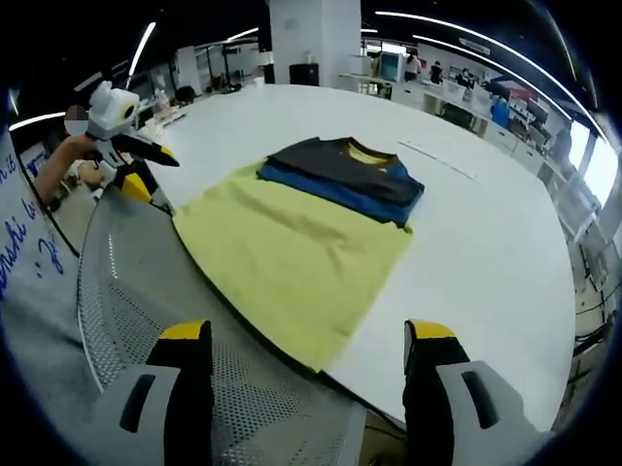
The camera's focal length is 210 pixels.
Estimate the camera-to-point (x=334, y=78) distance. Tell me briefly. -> I'd estimate 232.0 centimeters.
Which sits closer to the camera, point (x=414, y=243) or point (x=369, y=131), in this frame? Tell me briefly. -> Looks like point (x=414, y=243).
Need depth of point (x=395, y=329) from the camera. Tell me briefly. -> Roughly 20.6 centimeters from the viewpoint.
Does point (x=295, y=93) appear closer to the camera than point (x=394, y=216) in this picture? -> no
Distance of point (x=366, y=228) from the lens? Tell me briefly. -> The depth is 30.2 centimeters.
